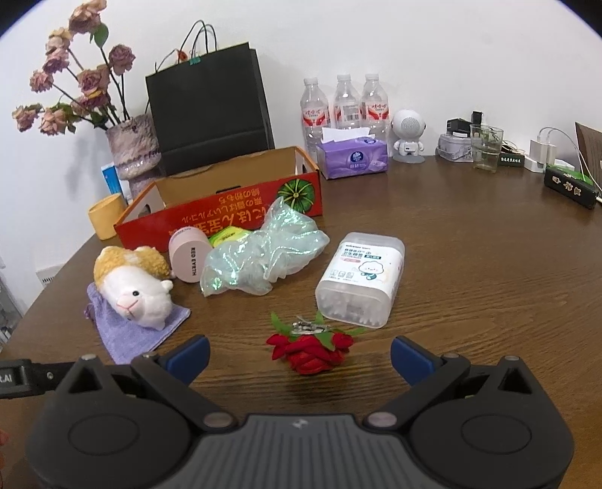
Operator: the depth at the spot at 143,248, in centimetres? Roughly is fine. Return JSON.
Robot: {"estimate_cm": 31}
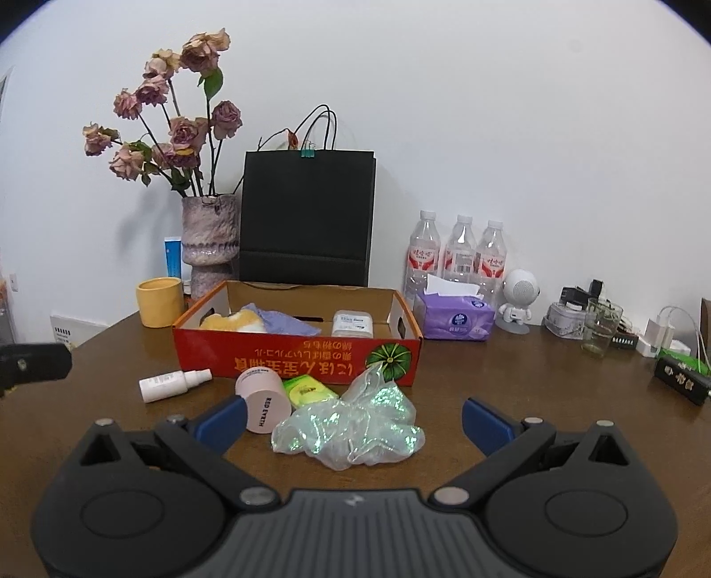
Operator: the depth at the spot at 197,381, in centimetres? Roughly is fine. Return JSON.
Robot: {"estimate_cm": 38}
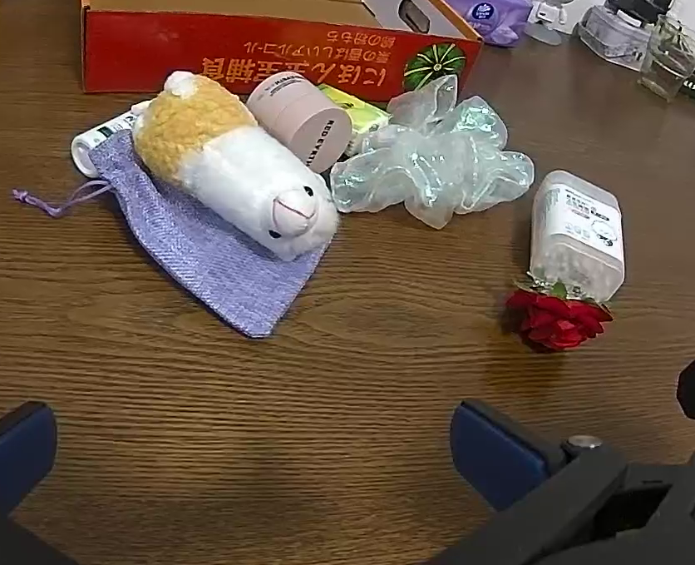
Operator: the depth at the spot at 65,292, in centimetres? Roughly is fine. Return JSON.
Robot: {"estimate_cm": 30}
